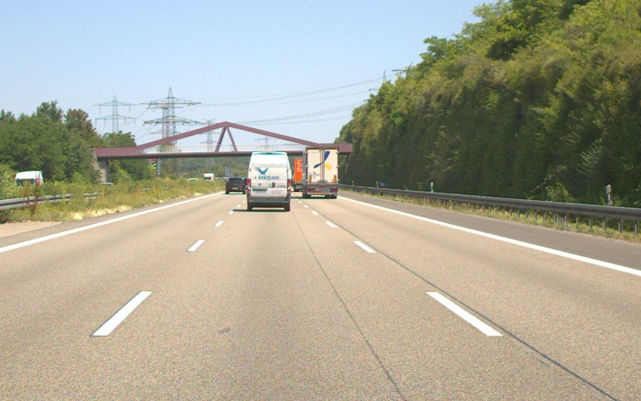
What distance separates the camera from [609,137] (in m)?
61.3

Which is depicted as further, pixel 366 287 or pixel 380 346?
pixel 366 287

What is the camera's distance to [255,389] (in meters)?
11.5

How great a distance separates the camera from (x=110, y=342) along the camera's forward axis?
579 inches

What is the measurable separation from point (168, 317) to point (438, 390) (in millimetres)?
6377

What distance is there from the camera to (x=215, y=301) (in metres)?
19.9

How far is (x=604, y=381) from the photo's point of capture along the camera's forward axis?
12267 millimetres

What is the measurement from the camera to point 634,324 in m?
17.0

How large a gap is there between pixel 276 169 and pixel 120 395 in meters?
61.2

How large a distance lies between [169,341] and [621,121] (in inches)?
1807

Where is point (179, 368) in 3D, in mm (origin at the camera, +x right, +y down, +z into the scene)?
(-1133, 1345, 12823)

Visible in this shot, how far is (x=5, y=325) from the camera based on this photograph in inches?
641

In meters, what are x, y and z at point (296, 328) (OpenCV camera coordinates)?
(-0.25, 1.29, 16.24)

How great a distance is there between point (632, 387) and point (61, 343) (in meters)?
5.52

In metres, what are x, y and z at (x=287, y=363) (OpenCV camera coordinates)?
(-0.27, 1.34, 13.25)

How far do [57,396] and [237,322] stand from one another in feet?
19.5

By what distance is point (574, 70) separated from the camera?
71041 millimetres

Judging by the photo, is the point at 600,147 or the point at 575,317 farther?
the point at 600,147

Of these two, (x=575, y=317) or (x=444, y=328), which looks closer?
(x=444, y=328)

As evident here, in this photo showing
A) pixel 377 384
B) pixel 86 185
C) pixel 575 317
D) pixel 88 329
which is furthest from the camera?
pixel 86 185

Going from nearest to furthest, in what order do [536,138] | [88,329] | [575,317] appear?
[88,329]
[575,317]
[536,138]

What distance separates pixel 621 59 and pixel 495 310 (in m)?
46.9

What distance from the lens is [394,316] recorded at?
17.8 m
